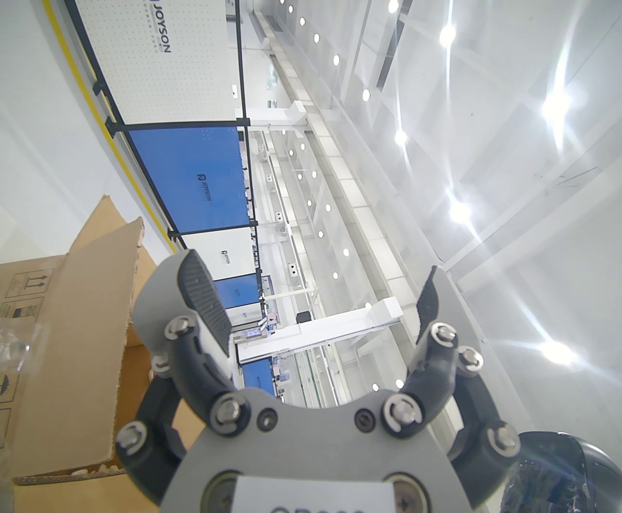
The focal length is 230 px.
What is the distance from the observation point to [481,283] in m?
4.353

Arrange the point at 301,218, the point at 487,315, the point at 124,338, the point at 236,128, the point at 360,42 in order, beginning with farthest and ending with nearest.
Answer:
the point at 301,218, the point at 360,42, the point at 487,315, the point at 236,128, the point at 124,338

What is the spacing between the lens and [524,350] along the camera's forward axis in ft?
12.160

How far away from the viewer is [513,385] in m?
3.886

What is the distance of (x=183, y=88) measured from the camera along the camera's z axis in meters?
1.759

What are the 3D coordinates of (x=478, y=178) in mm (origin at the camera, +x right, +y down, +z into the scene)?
(2909, -1412, 4073)

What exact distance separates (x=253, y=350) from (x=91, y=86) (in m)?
5.679

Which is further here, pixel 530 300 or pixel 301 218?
pixel 301 218

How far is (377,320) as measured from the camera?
568.7 cm

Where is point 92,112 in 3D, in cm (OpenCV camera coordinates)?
(-166.8, -106.8, 158.5)

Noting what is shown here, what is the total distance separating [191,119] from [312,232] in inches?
249.64

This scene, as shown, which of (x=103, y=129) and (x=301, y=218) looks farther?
(x=301, y=218)

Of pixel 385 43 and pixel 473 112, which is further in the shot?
pixel 385 43

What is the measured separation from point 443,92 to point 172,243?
5.382 meters

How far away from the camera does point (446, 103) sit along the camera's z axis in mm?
4270

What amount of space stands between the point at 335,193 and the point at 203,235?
4929mm

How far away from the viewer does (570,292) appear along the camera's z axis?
3058 mm

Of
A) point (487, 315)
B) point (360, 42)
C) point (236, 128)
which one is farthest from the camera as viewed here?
point (360, 42)

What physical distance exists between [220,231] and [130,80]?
72.17 inches

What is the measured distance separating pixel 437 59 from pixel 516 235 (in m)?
3.571

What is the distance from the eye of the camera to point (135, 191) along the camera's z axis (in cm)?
218.5

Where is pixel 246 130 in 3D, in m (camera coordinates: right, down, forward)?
(-0.677, -1.203, 2.185)

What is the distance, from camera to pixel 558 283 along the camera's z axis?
3.198 m
